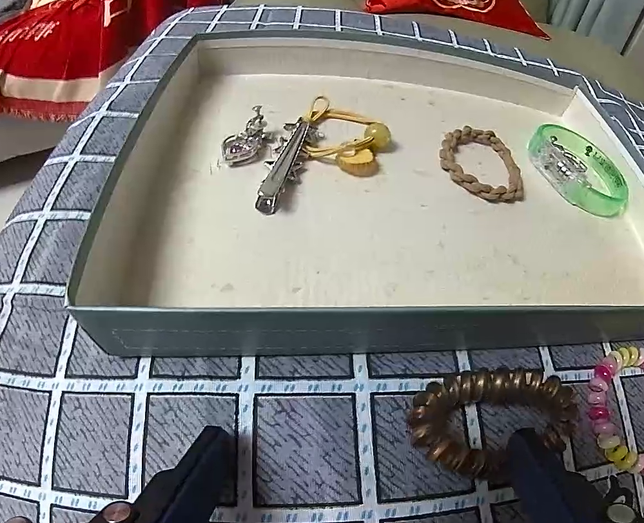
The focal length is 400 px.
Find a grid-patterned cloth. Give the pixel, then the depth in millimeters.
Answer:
(300, 451), 116 millimeters

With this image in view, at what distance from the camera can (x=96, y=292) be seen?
121mm

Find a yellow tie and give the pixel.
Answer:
[358,142]

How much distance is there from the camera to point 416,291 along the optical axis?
15.3 cm

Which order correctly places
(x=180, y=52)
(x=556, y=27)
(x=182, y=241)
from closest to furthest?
1. (x=182, y=241)
2. (x=180, y=52)
3. (x=556, y=27)

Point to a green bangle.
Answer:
[577,171]

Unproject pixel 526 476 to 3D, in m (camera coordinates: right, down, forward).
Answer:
(0.055, 0.058, 0.086)

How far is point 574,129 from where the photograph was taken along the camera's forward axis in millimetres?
261

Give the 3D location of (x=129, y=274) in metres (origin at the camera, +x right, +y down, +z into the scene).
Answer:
(-0.077, 0.003, 0.147)

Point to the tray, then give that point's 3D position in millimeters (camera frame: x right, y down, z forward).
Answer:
(397, 328), at (23, 21, 119)

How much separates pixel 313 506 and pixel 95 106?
0.869 ft

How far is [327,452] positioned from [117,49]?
0.823m

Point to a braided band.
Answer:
(481, 164)

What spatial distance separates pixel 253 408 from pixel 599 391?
0.446ft

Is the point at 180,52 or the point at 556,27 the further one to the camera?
the point at 556,27

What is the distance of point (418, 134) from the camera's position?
8.61 inches

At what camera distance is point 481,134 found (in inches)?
8.57

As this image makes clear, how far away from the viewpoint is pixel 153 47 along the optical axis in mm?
279

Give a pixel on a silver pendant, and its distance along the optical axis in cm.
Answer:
[239,145], 19.0 cm

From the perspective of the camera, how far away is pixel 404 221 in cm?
17.4

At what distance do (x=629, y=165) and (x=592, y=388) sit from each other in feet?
0.565

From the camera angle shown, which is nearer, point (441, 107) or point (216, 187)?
point (216, 187)

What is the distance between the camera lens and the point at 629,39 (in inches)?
31.98
